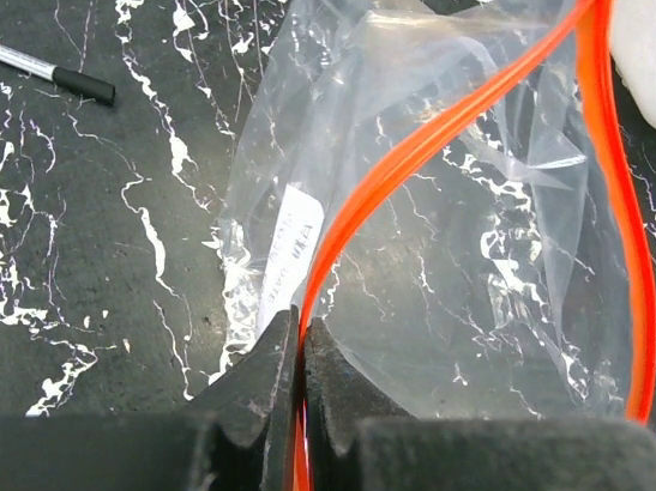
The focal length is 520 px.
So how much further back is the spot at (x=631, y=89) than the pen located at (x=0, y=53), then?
Roughly 9.0 centimetres.

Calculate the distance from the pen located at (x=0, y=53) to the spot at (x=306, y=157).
Roughly 22.0 centimetres.

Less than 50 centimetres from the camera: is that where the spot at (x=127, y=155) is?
Yes.

